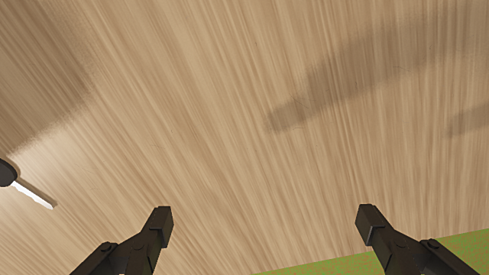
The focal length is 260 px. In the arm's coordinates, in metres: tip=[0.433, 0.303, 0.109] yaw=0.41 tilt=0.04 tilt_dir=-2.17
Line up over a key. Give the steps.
Key: pixel (11, 179)
Spot straight below the gripper: (262, 168)
Error right in the image ≈ -0.183 m
Error up in the image ≈ -0.011 m
Image right, in the arm's axes = (cos(yaw), sin(yaw)) = (cos(0.41), sin(0.41)) = (0.917, 0.399)
Image up, in the arm's axes = (-sin(yaw), cos(yaw)) = (-0.399, 0.917)
Move = error right × image right + error up × image up = -0.183 × (0.917, 0.399) + (-0.011) × (-0.399, 0.917) = (-0.163, -0.083) m
Goal = tip + move = (0.433, 0.303) + (-0.163, -0.083) = (0.270, 0.220) m
Distance to move = √((-0.163)² + (-0.083)²) = 0.183 m
Lined up before the move (within 0.02 m)? 0.183 ≥ 0.02, so no
